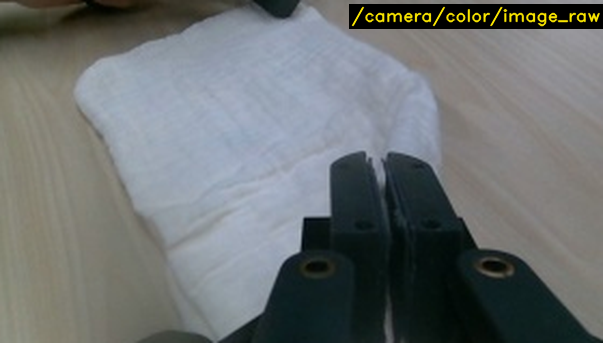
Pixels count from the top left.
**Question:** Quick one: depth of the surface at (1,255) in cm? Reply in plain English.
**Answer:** Approximately 21.9 centimeters.

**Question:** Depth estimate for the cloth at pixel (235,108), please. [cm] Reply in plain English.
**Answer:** The depth is 25.0 centimeters.

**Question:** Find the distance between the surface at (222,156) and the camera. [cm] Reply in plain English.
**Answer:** Close to 23.2 centimeters.

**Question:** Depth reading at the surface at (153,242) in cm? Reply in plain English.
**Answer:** The depth is 20.8 centimeters.

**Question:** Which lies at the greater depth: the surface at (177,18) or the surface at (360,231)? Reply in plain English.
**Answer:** It's the surface at (177,18).

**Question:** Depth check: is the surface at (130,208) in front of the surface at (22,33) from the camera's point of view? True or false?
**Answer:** True.

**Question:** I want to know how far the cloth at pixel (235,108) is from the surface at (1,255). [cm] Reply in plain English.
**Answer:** My estimate is 12.6 centimeters.

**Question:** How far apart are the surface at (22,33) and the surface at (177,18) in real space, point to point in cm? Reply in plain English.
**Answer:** My estimate is 11.7 centimeters.

